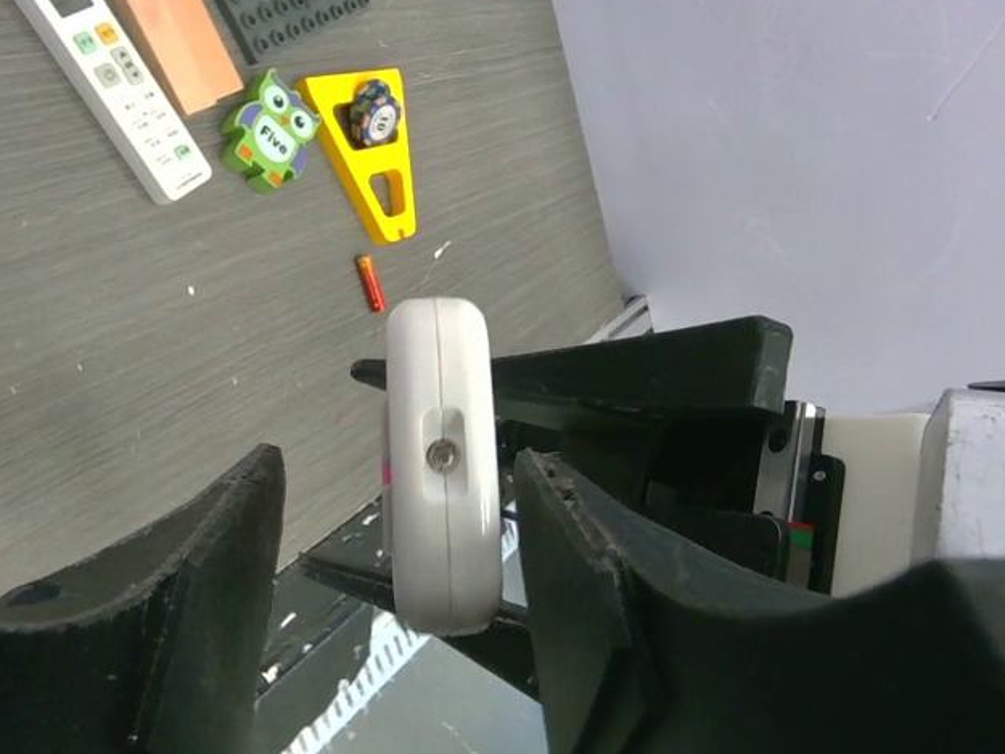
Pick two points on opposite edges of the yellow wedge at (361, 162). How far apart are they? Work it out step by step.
Physical size ≈ 12.2 cm
Endpoints: (349, 72), (373, 241)
Size in the image = sqrt((373 - 349)^2 + (241 - 72)^2) = 171 px
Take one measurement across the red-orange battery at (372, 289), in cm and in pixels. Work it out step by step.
Physical size ≈ 4.5 cm
Endpoints: (362, 254), (380, 313)
Size in the image = sqrt((380 - 362)^2 + (313 - 254)^2) = 62 px
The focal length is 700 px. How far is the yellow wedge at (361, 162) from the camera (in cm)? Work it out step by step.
Distance = focal length * physical size / size in the image = 700 * 12.2 / 171 = 49.9 cm
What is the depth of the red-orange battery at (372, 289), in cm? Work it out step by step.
Distance = focal length * physical size / size in the image = 700 * 4.5 / 62 = 50.8 cm
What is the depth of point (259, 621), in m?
0.122
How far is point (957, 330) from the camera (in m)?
0.666
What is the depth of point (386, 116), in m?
0.515
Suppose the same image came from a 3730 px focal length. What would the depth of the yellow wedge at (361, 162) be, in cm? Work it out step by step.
Distance = focal length * physical size / size in the image = 3730 * 12.2 / 171 = 266.1 cm
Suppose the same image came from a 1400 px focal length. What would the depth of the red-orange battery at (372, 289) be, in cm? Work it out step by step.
Distance = focal length * physical size / size in the image = 1400 * 4.5 / 62 = 101.6 cm
